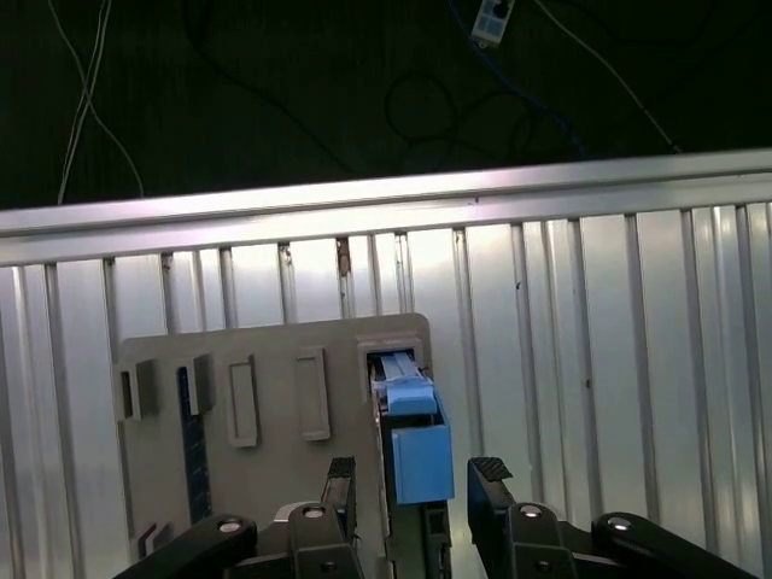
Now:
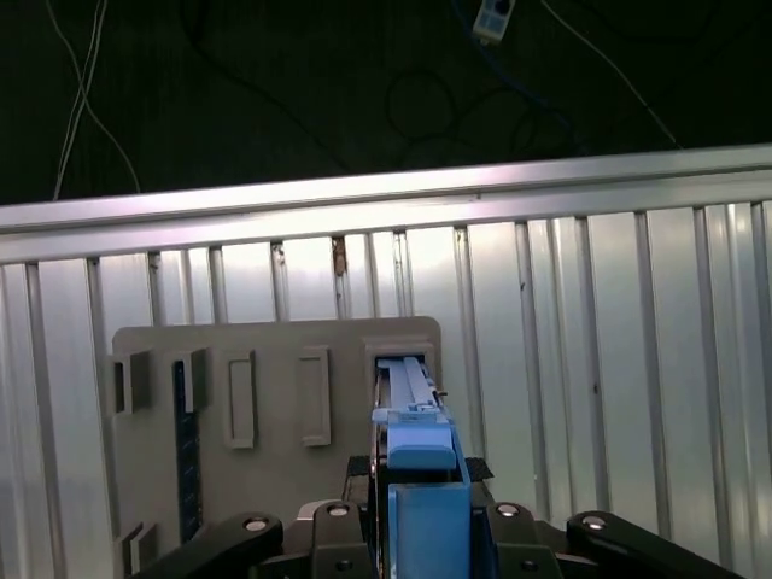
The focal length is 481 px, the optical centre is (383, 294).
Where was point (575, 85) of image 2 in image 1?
[573, 87]
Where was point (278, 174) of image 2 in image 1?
[279, 175]
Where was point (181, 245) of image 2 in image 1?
[191, 246]
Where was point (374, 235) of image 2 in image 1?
[377, 237]
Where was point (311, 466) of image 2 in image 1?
[317, 457]
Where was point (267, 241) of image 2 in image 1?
[274, 243]
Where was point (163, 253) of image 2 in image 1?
[175, 254]
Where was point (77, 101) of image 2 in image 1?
[81, 104]
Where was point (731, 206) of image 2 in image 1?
[717, 209]
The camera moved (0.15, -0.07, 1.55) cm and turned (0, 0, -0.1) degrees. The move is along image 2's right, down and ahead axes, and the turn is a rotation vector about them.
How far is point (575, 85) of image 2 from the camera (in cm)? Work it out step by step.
Match in image 1: (573, 87)
Lens distortion: small
Without the rotation = (573, 87) rotated by (0, 0, 0.1) degrees = (573, 87)
Disparity in x = 573 - 575 = -2 px, too small to triangulate
Estimated depth ≈ 114.7 cm
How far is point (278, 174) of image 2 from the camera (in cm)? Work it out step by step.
Match in image 1: (279, 175)
Lens distortion: small
Without the rotation = (279, 175) rotated by (0, 0, 0.1) degrees = (279, 175)
Disparity in x = 279 - 278 = 1 px, too small to triangulate
Estimated depth ≈ 114.9 cm
